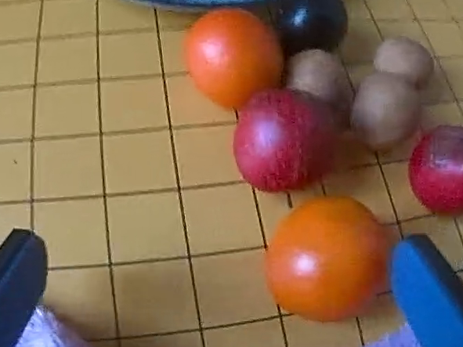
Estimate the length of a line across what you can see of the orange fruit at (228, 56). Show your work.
Actual size ≈ 3.1 cm
Edges: (191, 78), (273, 31)
Apparent size = √((273 − 191)² + (78 − 31)²) = 95 px
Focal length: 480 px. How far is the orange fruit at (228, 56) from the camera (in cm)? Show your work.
Distance from the camera = focal length × actual size ÷ apparent size = 480 × 3.1 ÷ 95 = 15.7 cm
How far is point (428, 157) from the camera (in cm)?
14.0
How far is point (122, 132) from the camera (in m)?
0.158
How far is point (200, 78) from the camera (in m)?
0.154
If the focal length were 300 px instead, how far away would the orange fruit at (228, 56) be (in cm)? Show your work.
Distance from the camera = focal length × actual size ÷ apparent size = 300 × 3.1 ÷ 95 = 9.8 cm
